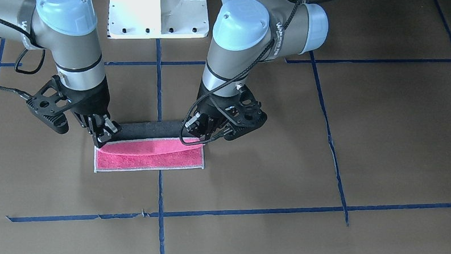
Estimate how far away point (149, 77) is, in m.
0.974
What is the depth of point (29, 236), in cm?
80.4
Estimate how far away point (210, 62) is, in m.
0.639
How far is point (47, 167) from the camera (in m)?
0.867
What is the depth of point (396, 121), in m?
0.956
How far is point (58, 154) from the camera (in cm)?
88.1
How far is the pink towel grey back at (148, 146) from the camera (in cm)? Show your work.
Edge pixels: (148, 121), (149, 171)
Physical size: about 11.8 cm
Size in the image = sqrt((149 - 148)^2 + (171 - 121)^2) = 50 px
Focal length: about 390 px
Distance from the camera = focal length * physical size / size in the image = 390 * 11.8 / 50 = 92.0 cm
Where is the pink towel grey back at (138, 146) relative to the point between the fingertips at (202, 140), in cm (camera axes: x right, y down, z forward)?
-14.2, 1.3, 1.2
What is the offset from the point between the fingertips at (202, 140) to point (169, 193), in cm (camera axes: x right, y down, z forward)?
-7.3, 11.5, -0.8
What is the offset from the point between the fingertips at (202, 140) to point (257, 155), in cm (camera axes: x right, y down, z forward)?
12.8, 3.2, 4.2
